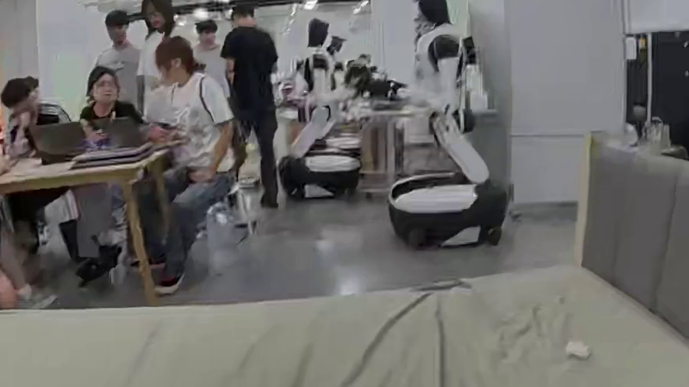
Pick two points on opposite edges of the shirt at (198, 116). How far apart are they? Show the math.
Physical size: about 50.2 cm
Endpoints: (192, 74), (207, 165)
Size in the image = sqrt((207 - 192)^2 + (165 - 74)^2) = 92 px
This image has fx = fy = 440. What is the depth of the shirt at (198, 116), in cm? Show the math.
Distance = focal length * physical size / size in the image = 440 * 50.2 / 92 = 240.1 cm
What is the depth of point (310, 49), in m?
3.70
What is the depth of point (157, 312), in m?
1.04
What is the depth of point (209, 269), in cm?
247.6
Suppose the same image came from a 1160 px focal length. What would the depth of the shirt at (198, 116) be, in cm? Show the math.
Distance = focal length * physical size / size in the image = 1160 * 50.2 / 92 = 633.0 cm
